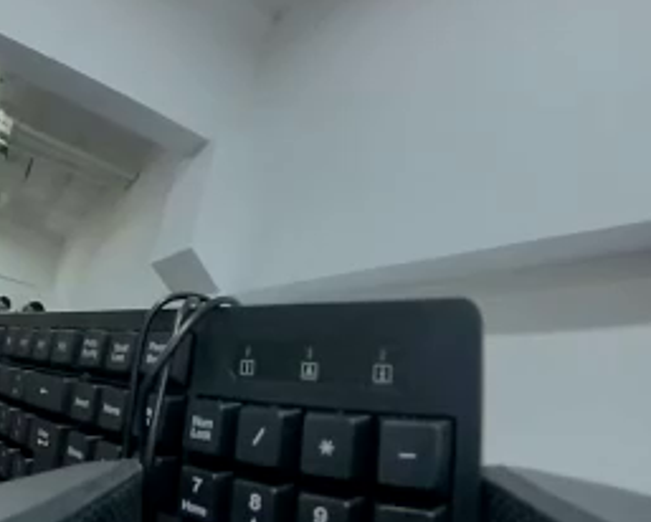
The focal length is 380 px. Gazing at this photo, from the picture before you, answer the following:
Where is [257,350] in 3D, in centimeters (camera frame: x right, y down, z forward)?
(-2.0, 2.6, 10.7)

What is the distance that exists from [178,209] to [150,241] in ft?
3.310

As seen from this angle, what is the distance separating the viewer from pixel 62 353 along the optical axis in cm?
13.1

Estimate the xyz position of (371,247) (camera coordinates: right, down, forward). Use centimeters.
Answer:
(11.4, -3.5, 94.7)

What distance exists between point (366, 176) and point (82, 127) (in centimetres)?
276.5

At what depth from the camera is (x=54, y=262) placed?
15.841 ft

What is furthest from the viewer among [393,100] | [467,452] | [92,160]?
[92,160]

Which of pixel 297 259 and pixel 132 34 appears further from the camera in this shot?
pixel 132 34

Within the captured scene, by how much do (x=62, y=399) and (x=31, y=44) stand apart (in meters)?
1.605

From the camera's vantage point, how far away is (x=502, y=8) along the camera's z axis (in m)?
0.879

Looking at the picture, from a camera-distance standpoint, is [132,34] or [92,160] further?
[92,160]

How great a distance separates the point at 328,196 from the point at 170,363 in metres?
1.039

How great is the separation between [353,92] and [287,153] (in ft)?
1.048

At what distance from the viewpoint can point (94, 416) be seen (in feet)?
0.378

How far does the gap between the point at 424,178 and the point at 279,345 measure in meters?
0.858

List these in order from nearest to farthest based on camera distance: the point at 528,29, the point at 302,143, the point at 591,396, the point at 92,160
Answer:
the point at 591,396
the point at 528,29
the point at 302,143
the point at 92,160

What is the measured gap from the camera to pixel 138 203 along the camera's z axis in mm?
2830

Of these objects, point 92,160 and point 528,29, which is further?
point 92,160

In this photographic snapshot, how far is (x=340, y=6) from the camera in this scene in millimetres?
1473

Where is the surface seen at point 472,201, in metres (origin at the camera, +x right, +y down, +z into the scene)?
(0.311, -0.127, 0.785)

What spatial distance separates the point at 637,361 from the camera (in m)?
0.602

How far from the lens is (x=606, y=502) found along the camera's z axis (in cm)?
6.1

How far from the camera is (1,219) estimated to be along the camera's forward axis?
171.30 inches
